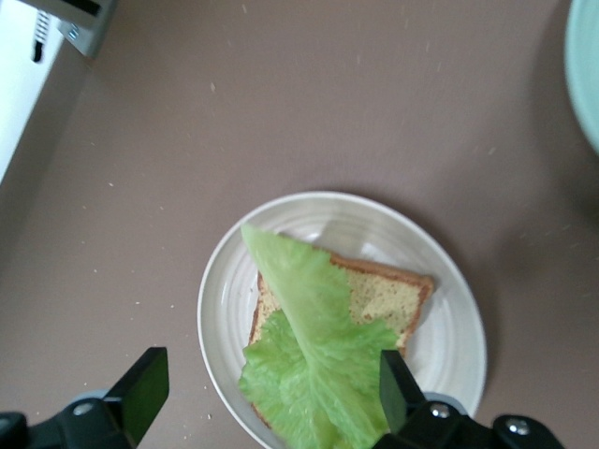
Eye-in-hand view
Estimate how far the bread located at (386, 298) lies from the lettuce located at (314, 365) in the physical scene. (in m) 0.059 metres.
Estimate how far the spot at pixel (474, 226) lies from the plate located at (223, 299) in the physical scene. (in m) 0.183 metres.
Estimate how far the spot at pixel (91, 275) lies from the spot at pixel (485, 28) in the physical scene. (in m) 0.384 metres.
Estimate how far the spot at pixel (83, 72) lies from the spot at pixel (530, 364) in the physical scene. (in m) 0.424 metres.
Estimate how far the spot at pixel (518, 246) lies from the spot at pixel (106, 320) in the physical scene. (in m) 0.359 metres.
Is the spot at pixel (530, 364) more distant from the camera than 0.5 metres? No.
